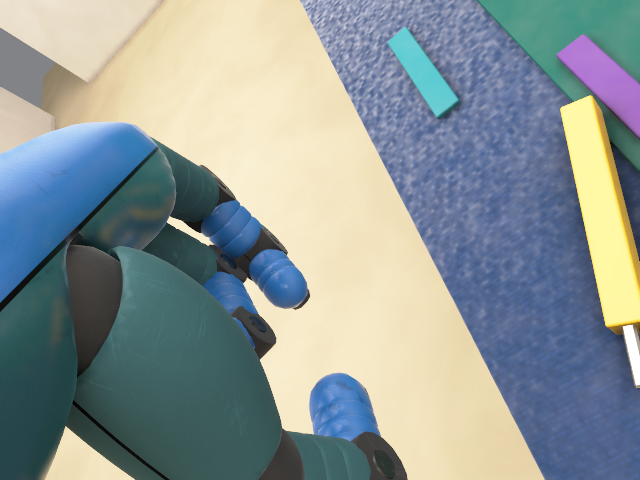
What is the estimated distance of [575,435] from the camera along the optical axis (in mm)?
331

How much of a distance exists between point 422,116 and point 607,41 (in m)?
0.16

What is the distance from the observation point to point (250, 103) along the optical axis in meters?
2.08

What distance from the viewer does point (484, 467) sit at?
1.06 m

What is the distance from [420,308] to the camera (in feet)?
4.20

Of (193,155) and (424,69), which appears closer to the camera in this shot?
(424,69)

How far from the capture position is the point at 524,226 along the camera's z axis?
15.84 inches

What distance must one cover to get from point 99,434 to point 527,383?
0.33 m

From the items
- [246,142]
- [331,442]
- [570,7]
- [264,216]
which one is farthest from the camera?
[246,142]

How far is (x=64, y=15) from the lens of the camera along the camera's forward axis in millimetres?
2968

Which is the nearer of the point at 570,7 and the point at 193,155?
the point at 570,7

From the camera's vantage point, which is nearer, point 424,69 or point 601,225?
point 601,225

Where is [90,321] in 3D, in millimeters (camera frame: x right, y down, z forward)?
(-32, 11, 79)

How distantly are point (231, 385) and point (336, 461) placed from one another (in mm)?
38

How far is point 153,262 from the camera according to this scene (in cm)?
8.9

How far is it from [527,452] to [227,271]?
1.02 meters

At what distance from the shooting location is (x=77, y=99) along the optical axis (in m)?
3.32

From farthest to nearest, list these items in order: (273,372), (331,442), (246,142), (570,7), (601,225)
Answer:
(246,142)
(273,372)
(570,7)
(601,225)
(331,442)

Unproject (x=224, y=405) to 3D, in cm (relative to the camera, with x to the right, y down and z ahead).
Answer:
(-1.5, 2.6, 8.9)

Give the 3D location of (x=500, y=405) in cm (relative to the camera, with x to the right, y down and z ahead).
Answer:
(35.0, 32.1, 108.4)

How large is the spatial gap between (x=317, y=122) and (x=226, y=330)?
68.38 inches

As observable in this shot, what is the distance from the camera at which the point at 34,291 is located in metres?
0.07
